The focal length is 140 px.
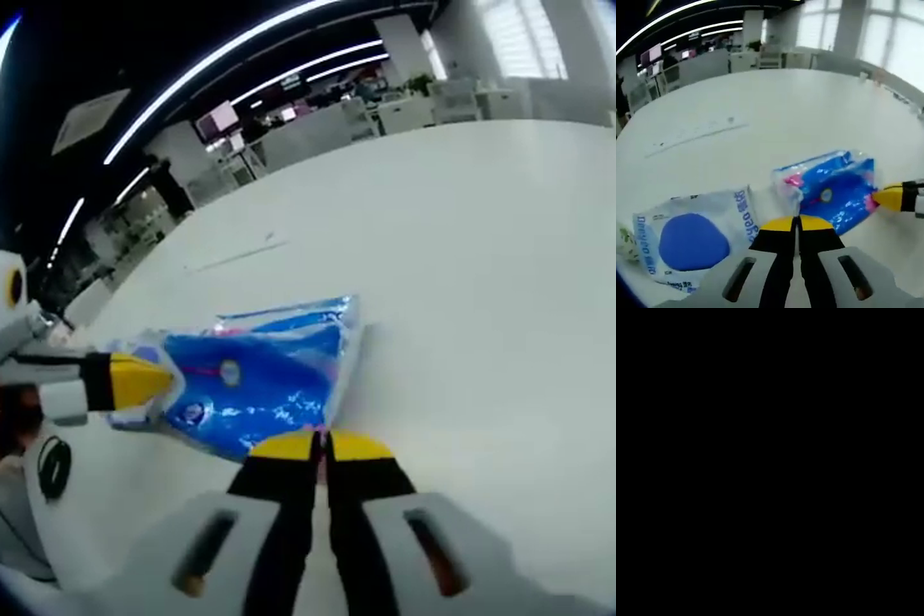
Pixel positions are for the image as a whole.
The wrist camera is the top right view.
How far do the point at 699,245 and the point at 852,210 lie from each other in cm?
19.8

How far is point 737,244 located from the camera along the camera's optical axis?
12.8 centimetres

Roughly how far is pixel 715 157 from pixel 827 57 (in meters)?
2.996

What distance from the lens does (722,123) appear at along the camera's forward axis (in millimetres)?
308

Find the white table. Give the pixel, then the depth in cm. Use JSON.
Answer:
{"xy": [785, 109], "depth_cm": 34.5}

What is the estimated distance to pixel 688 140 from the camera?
10.57 inches

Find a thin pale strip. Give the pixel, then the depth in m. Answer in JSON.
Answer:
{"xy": [695, 135], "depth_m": 0.280}

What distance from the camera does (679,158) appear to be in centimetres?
23.2

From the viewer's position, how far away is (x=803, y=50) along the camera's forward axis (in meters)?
2.661

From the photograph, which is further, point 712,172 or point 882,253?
point 712,172

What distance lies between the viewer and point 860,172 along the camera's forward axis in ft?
0.503

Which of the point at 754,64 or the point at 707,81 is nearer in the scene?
the point at 707,81

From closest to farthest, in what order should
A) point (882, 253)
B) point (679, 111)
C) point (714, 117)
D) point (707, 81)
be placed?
point (882, 253) → point (714, 117) → point (679, 111) → point (707, 81)

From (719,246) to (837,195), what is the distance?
157 millimetres

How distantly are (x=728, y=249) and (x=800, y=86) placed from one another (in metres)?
0.562

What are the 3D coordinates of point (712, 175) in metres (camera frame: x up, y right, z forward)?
(-0.033, -0.095, 0.205)

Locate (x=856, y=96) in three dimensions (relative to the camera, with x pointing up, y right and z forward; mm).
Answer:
(258, 363, 468)

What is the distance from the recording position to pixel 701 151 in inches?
9.59

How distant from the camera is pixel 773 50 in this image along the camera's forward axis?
7.457ft
